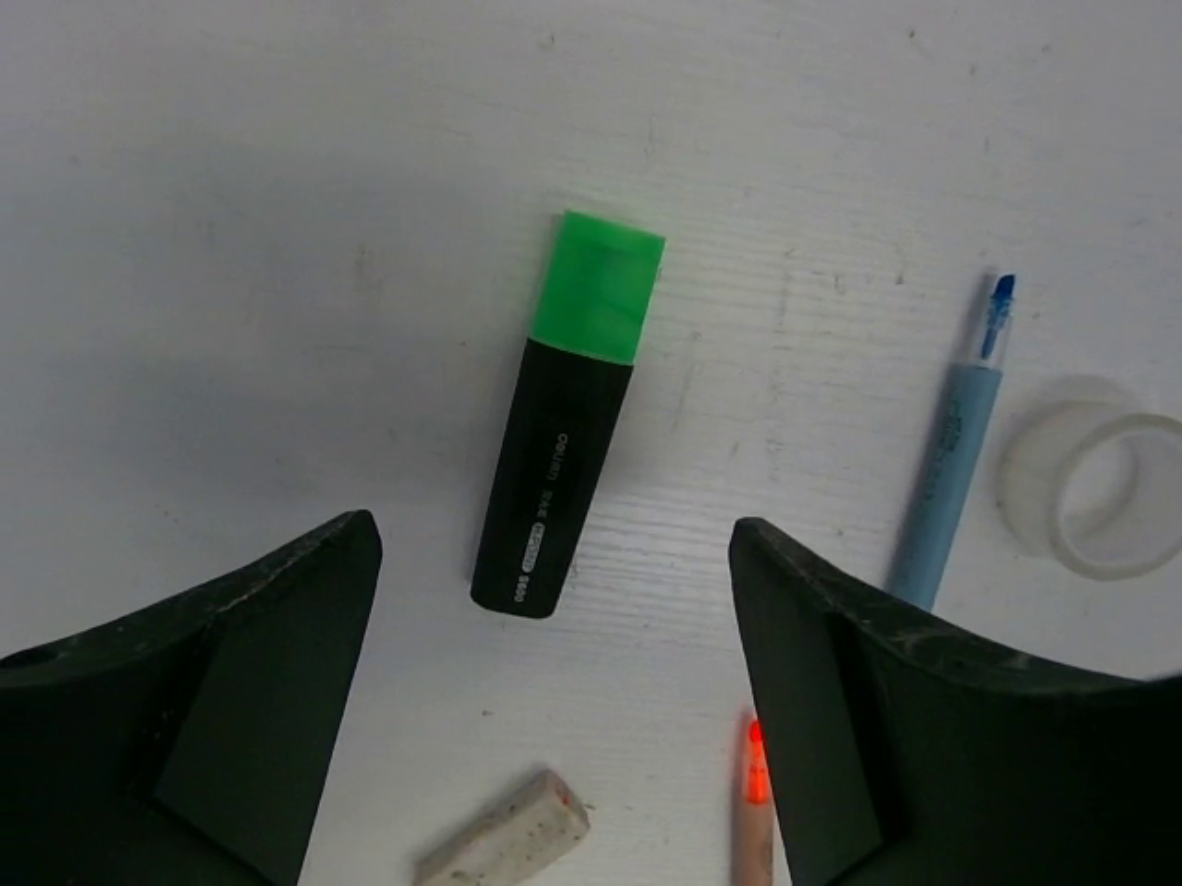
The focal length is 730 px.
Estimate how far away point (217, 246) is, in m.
0.175
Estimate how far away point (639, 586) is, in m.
0.209
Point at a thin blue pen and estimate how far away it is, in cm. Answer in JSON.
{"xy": [974, 379], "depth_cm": 19.6}
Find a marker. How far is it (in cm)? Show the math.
Pixel: (588, 322)
Opposite edges: (513, 613), (613, 223)
Apparent span = sqrt((613 - 513)**2 + (613 - 223)**2) = 403 px
True span ~ 10.3 cm
Depth = focal length * true span / apparent span = 730 * 10.3 / 403 = 18.7 cm
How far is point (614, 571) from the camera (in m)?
0.207
